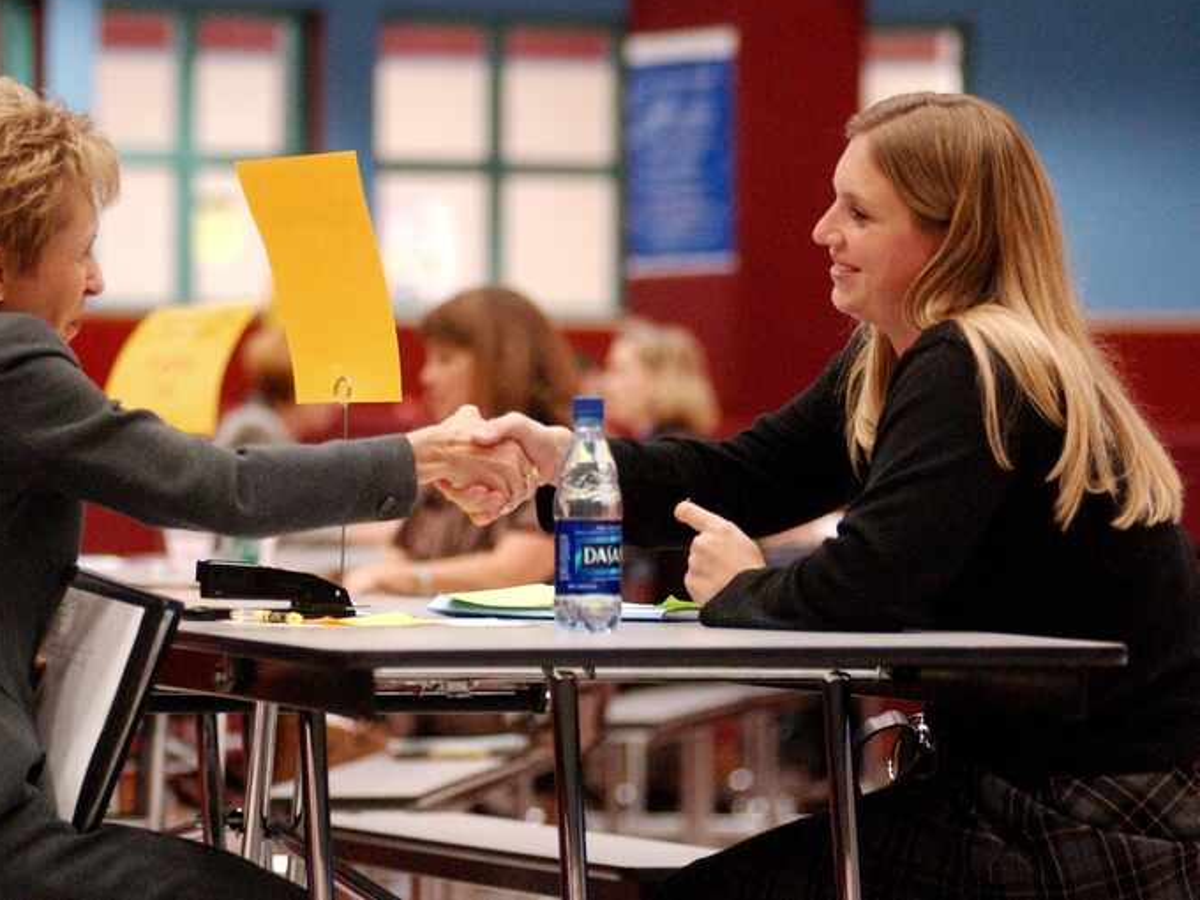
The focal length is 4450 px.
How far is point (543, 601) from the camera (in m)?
4.711
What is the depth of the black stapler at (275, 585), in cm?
444.9
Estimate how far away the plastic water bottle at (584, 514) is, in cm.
411.7
